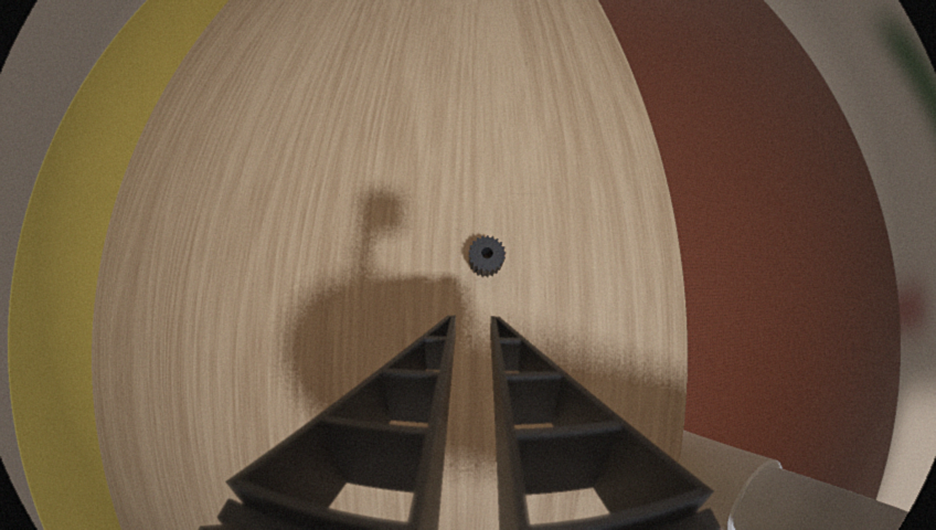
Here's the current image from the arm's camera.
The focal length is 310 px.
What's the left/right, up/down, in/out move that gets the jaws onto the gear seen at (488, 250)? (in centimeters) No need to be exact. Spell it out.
one centimetre right, one centimetre up, nine centimetres forward
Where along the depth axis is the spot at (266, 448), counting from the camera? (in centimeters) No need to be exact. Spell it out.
nineteen centimetres
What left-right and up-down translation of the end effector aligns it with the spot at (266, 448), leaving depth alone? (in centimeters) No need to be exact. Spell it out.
seventeen centimetres left, fourteen centimetres down
